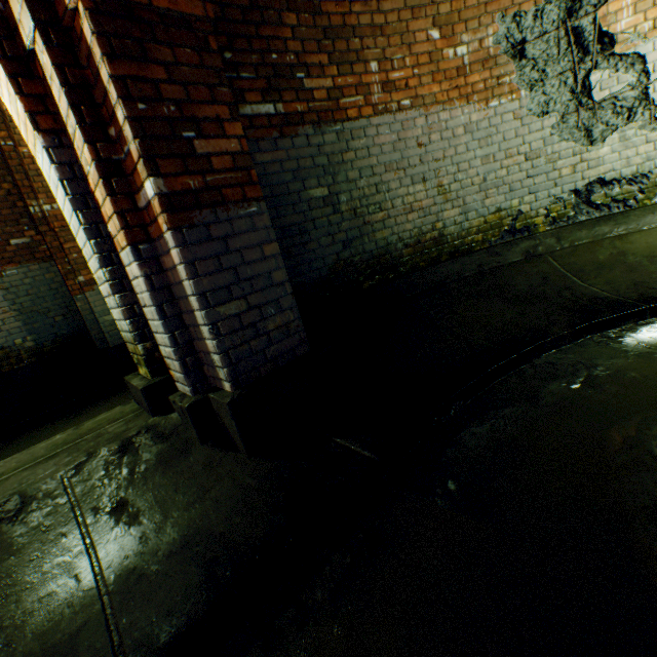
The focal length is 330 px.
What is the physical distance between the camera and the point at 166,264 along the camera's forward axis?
2047 millimetres

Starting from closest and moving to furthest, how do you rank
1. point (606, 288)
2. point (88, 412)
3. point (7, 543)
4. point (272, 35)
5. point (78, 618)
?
point (78, 618), point (7, 543), point (272, 35), point (606, 288), point (88, 412)

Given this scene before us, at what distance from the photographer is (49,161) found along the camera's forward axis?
2.00 metres

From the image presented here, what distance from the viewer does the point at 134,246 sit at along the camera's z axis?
194 cm

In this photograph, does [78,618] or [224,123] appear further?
[224,123]

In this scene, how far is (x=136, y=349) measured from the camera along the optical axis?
2.41m

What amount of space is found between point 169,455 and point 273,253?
1.45 metres

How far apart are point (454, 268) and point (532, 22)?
2.57 m

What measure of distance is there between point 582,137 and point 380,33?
97.5 inches

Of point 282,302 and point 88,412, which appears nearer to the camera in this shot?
point 282,302

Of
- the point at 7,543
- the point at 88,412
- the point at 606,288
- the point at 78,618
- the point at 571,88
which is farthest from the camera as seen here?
the point at 88,412

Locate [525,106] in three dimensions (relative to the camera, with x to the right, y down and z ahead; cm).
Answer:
(217, -246, 363)

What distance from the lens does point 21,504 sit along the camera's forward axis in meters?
1.74

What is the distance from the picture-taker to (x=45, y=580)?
148 cm

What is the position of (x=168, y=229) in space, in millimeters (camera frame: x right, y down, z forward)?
(-879, -545, 1809)

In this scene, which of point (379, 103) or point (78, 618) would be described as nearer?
point (78, 618)

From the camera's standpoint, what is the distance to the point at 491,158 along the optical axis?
376cm

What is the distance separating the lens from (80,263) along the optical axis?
554cm

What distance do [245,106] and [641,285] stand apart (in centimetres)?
385

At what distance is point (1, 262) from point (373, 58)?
6395mm

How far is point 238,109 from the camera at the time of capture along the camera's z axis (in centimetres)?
271

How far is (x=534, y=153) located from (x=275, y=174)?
3.00 meters

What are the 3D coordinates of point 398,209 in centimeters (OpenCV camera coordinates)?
(78, -131, 364)
